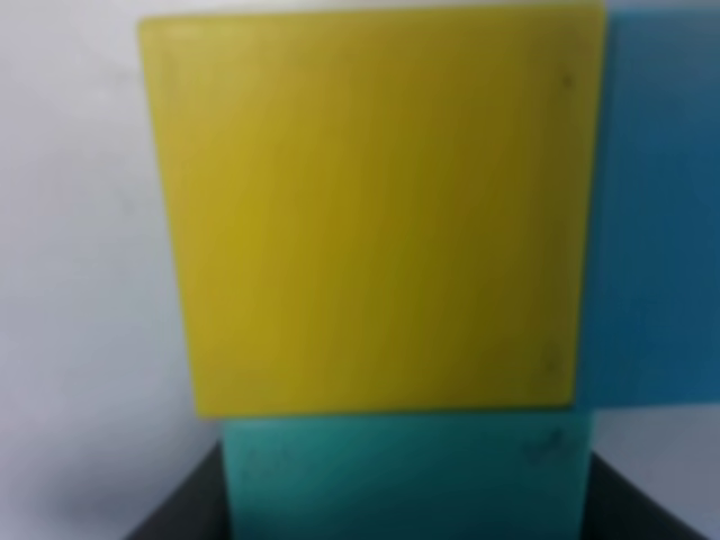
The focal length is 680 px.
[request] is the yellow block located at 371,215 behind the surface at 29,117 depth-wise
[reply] no
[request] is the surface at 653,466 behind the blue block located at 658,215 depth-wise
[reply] yes
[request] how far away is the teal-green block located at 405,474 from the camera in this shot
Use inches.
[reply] Roughly 3.5 in from the viewpoint.
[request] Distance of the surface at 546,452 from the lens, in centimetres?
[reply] Estimated at 8.9 cm.
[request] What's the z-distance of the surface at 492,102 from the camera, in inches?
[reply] About 2.9 in from the camera.
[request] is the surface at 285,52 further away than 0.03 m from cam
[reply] yes
